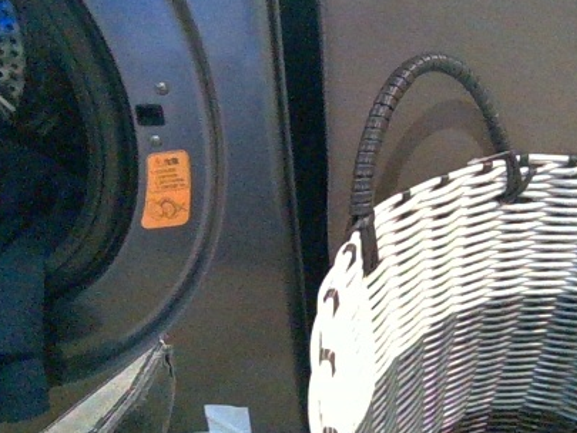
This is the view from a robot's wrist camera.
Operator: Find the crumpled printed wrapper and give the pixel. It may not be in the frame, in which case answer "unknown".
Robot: unknown
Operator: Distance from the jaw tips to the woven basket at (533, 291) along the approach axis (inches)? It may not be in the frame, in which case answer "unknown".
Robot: 8.7 in
